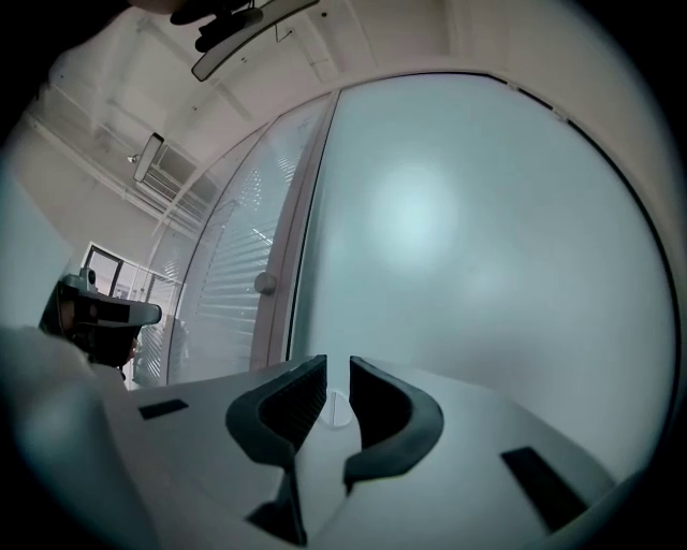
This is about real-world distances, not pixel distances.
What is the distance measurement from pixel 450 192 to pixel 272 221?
337 mm

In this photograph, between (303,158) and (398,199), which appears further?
(303,158)

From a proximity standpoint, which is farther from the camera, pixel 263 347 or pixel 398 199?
pixel 398 199

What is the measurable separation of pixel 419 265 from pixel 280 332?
20.3 centimetres

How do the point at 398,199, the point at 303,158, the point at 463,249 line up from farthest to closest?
the point at 303,158
the point at 398,199
the point at 463,249

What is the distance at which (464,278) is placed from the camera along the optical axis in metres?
0.178

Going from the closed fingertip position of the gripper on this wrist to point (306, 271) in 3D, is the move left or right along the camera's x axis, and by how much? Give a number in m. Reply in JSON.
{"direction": "left", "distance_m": 0.051}

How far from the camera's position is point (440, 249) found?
20.1 cm

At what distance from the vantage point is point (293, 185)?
12.22 inches

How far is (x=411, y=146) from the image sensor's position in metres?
0.285

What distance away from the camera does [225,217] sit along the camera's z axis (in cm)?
42.4

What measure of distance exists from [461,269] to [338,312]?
0.573 ft

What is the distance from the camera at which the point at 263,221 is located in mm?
327

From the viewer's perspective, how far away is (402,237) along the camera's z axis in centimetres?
22.6

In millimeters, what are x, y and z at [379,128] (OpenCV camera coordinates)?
(102, -404, 349)

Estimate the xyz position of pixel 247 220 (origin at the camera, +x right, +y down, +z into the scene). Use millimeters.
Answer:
(-236, -136, 359)

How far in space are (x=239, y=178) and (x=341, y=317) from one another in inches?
25.67

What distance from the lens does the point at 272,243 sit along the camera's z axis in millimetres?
261

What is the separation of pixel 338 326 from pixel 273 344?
0.299 feet

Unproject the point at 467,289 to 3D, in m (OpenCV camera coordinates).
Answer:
(0.157, 0.018, 0.174)

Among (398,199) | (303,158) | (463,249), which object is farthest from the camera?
(303,158)

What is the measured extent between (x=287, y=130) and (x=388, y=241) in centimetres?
73.5

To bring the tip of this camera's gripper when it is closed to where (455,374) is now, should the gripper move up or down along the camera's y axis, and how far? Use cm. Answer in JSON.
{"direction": "down", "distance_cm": 6.2}

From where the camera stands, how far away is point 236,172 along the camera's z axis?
56.1 centimetres

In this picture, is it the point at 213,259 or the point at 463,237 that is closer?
the point at 463,237

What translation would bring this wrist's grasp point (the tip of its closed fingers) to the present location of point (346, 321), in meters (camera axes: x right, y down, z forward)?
(0.012, 0.010, 0.108)

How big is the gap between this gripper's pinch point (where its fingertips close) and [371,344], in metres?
0.104
